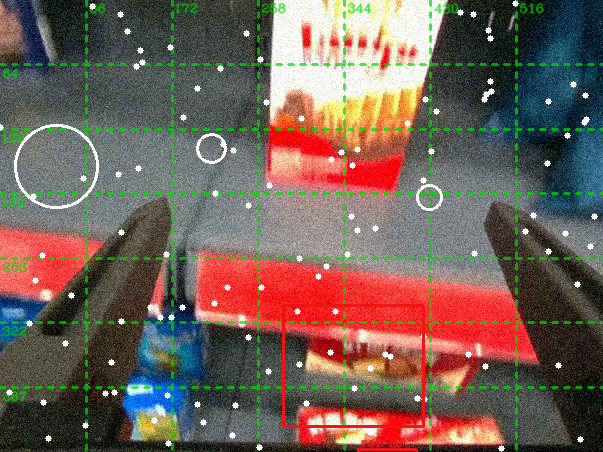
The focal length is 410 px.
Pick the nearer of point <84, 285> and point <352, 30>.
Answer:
Point <84, 285>.
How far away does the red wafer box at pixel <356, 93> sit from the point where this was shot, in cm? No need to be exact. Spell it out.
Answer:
Twenty-nine centimetres.
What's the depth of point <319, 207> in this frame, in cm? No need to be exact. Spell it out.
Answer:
Thirty-one centimetres.
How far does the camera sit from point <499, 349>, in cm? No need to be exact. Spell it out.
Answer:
Twenty-seven centimetres.
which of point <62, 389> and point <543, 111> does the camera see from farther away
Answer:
Point <543, 111>.
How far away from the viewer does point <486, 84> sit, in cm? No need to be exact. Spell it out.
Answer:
Fifty centimetres.
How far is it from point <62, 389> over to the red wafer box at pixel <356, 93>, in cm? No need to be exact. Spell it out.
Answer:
Twenty-six centimetres.
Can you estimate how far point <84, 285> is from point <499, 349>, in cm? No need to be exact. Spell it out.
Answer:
Twenty-six centimetres.
